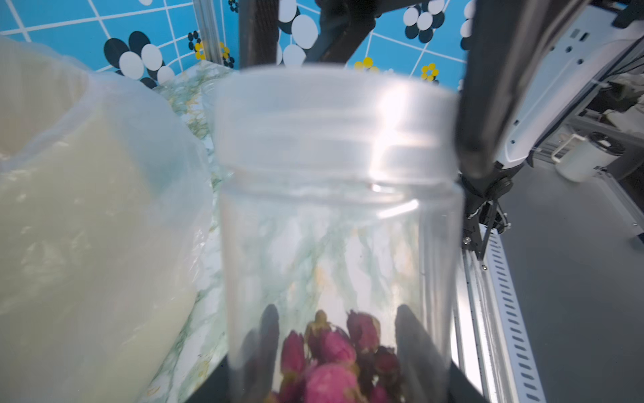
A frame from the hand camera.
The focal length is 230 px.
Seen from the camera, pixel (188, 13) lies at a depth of 62 cm.
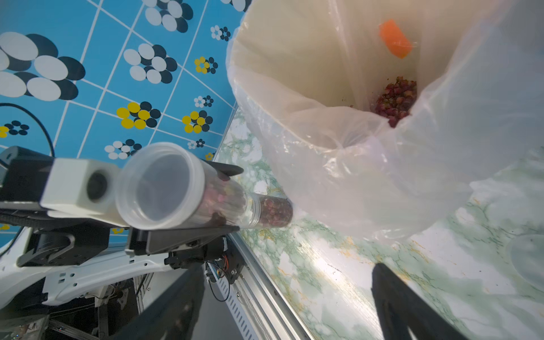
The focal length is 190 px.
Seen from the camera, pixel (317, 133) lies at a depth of 12 cm.
